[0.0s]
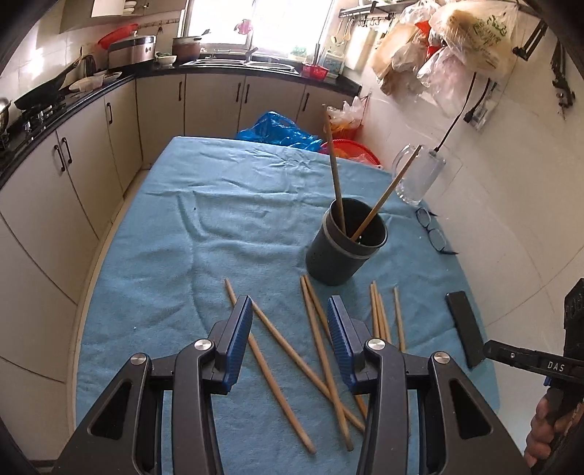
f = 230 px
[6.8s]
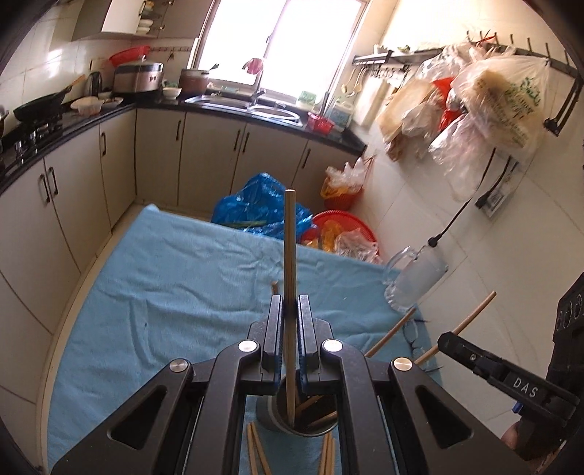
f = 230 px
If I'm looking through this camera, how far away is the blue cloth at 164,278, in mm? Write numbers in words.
Three hundred thirty-nine millimetres
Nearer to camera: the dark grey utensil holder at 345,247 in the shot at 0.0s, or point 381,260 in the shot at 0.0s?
The dark grey utensil holder at 345,247 in the shot at 0.0s
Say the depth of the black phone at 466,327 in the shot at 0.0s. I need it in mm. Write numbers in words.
Three hundred twelve millimetres
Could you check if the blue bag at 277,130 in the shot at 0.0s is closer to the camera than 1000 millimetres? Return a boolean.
True
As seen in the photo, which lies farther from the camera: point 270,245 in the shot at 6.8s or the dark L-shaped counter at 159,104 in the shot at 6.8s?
The dark L-shaped counter at 159,104 in the shot at 6.8s
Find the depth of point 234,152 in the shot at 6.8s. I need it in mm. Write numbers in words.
One thousand two hundred fourteen millimetres
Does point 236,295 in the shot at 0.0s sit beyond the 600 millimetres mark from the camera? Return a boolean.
False
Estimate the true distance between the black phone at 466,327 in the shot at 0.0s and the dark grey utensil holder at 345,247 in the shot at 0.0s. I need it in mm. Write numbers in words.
Three hundred twenty-three millimetres
